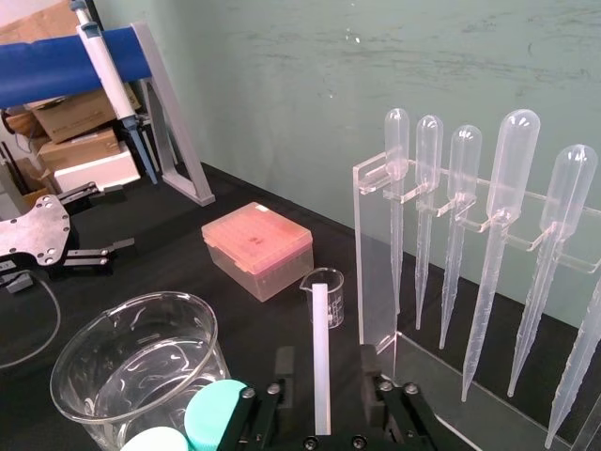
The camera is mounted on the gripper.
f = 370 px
Operator: From the camera, how far is point (x=259, y=93)?
A. 1.69 m B. 0.98 m C. 2.91 m D. 0.57 m
Robot: B.
Operator: distance from camera to point (x=242, y=300)?
A. 0.42 m B. 0.66 m C. 1.04 m
Robot: A.
Operator: Measure the straight-line distance from point (x=313, y=177) to point (x=259, y=93).
A. 0.47 m B. 0.27 m C. 0.15 m D. 0.83 m
Robot: B.
